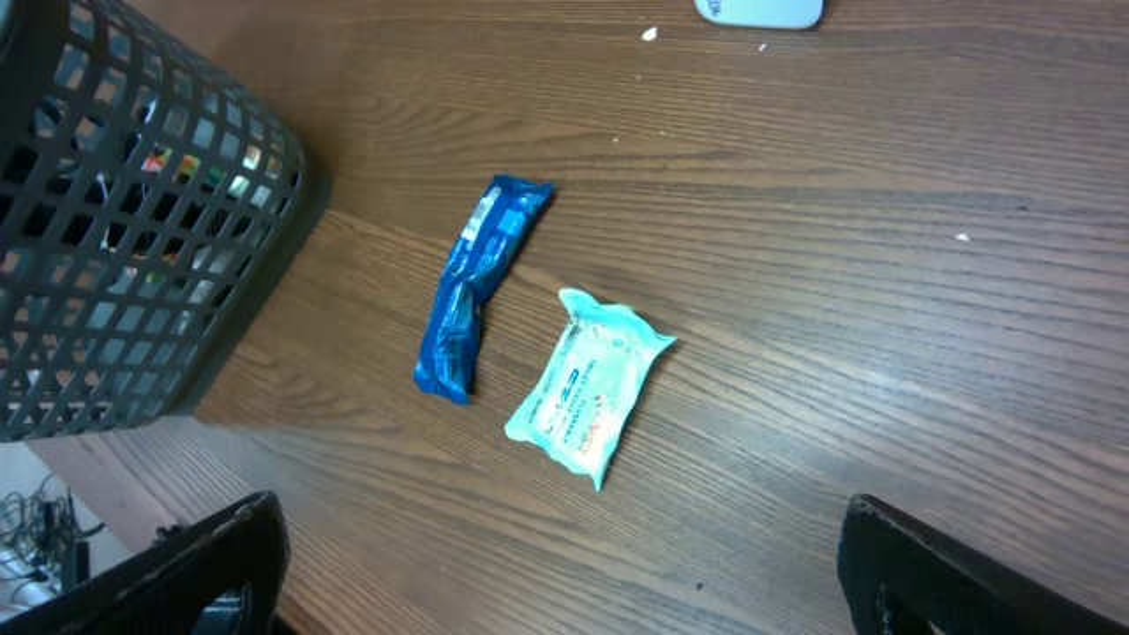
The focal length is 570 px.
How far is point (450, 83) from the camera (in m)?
0.541
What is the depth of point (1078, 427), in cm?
29.3
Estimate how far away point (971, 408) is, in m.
0.314
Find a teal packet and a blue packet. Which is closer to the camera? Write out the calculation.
Teal packet: pixel (570, 417), depth ≈ 39.6 cm
Blue packet: pixel (515, 200), depth ≈ 44.9 cm
Comparison: 39.6 < 44.9
Closer: teal packet
